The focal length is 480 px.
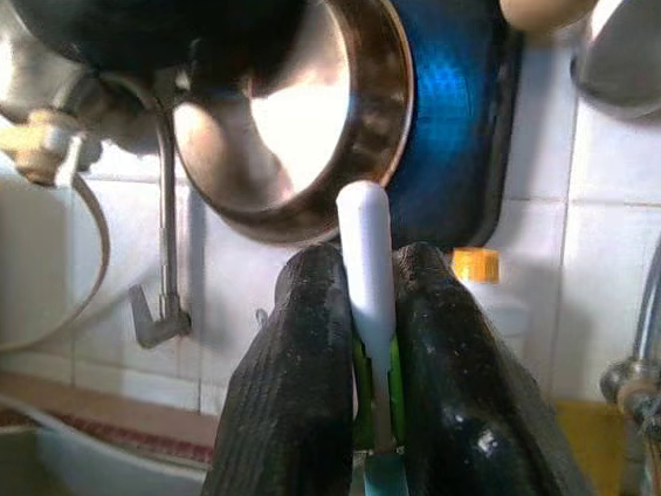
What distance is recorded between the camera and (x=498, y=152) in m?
0.415

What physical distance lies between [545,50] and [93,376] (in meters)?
0.630

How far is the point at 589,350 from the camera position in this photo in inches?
17.42

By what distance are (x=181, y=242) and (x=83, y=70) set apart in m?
0.211

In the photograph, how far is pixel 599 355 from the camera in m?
0.440

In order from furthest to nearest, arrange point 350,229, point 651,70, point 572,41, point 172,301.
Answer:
point 172,301
point 572,41
point 651,70
point 350,229

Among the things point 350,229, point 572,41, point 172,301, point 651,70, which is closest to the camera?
point 350,229

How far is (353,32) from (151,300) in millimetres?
380

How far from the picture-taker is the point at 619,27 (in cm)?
34.6

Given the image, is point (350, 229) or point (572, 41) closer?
point (350, 229)

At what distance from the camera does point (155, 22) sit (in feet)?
1.185

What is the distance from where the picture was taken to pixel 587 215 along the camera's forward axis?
0.434 meters

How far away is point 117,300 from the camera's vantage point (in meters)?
0.581

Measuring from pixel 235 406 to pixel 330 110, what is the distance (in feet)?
1.168

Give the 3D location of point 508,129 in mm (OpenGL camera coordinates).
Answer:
(157, 106, -420)

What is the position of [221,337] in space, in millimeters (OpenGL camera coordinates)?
(-126, -103, -546)

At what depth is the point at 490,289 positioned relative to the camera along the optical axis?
0.386 meters

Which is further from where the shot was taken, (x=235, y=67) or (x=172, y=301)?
(x=172, y=301)

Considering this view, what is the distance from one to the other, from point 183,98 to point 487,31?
29.3 centimetres

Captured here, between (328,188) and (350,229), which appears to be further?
(328,188)

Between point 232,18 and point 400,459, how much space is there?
384 millimetres

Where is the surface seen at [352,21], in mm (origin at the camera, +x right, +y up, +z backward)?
(18, 187, -387)

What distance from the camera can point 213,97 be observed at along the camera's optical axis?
450 millimetres
